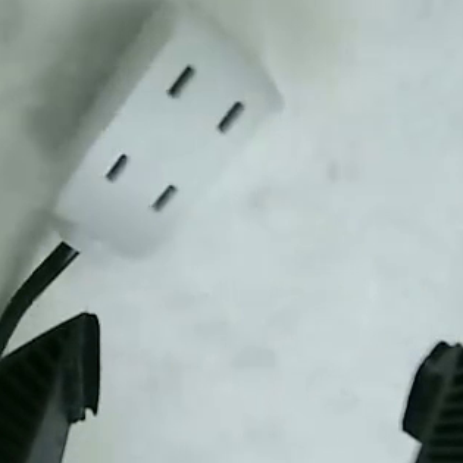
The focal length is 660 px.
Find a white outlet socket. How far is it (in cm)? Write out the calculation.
Location: (171, 138)
Opposite edges: (62, 238), (237, 38)
Size in pixels = √((237 - 62)² + (238 - 38)²) = 266 px
Real size ≈ 6.2 cm
Distance from the camera = focal length × real size / size in pixels = 660 × 6.2 / 266 = 15.4 cm
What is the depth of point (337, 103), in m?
0.14
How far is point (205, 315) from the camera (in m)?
0.17
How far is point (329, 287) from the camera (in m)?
0.17
